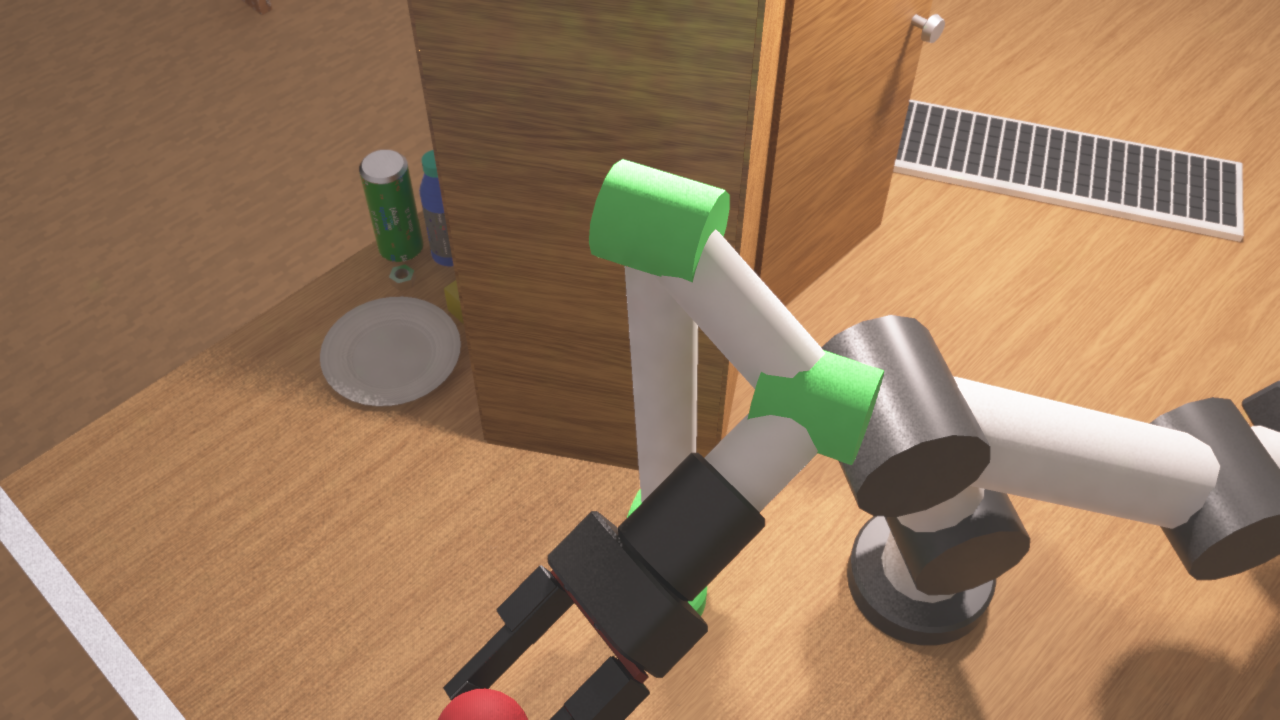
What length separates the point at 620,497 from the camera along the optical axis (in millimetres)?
1206

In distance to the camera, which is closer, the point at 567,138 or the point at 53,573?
the point at 53,573

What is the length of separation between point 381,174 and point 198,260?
1543mm

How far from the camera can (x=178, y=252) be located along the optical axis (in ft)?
8.81

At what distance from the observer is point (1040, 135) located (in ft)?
4.98

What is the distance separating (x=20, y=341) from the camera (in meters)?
2.53

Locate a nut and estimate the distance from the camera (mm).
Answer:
[401,273], 1383 mm

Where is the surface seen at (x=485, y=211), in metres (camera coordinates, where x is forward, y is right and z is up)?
(0.969, -0.125, 0.120)

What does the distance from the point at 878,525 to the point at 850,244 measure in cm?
38.8

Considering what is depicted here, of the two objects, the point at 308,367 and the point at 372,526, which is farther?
the point at 308,367

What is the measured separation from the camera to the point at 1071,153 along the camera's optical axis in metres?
1.50

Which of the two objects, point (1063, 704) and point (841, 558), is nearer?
point (1063, 704)

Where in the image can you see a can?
(391,205)

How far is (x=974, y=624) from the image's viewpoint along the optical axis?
3.617 ft

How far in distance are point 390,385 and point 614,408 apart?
0.919 ft

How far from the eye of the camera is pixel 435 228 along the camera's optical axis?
135.0 cm

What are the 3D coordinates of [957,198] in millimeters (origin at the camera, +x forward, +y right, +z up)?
(1470, 389, 198)

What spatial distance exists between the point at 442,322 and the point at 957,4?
2.963 feet

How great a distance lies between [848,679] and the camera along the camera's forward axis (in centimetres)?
108.9
